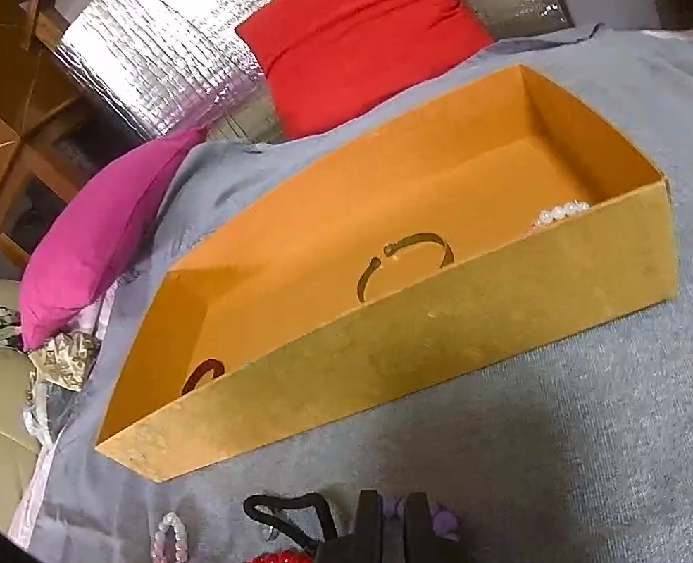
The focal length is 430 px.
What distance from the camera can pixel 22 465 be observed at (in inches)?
24.79

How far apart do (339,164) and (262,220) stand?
3.34 inches

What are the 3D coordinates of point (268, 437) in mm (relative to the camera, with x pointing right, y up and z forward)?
(-46, -87, 232)

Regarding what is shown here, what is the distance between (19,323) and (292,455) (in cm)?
100.3

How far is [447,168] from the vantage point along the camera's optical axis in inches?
12.91

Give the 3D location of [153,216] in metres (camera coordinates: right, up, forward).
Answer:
(-0.302, 0.116, 0.637)

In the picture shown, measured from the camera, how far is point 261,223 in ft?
1.217

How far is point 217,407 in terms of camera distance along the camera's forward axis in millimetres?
214

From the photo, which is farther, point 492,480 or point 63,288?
point 63,288

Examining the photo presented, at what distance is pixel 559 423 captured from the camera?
14.9 cm

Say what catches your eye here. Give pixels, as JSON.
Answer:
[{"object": "purple bracelet", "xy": [446, 519]}, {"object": "bangle", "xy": [404, 260]}]

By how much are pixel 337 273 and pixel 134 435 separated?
0.181m

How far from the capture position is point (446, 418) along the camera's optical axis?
0.598ft

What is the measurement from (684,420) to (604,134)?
132mm

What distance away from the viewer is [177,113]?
37.90 inches

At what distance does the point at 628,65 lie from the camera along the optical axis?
30.3 cm

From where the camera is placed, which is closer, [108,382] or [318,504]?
[318,504]

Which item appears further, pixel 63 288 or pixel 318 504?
pixel 63 288
